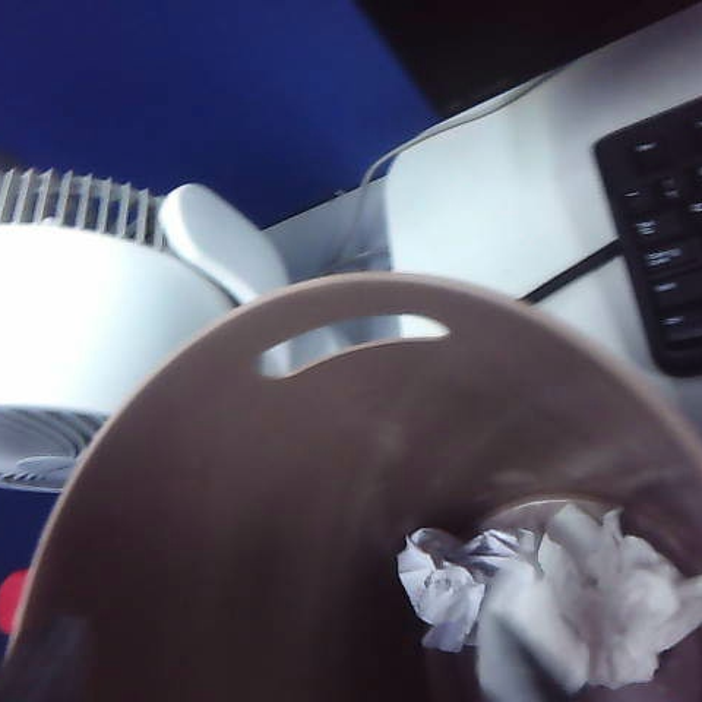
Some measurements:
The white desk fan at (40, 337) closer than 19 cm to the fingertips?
No
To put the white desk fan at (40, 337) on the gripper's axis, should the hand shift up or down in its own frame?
Down
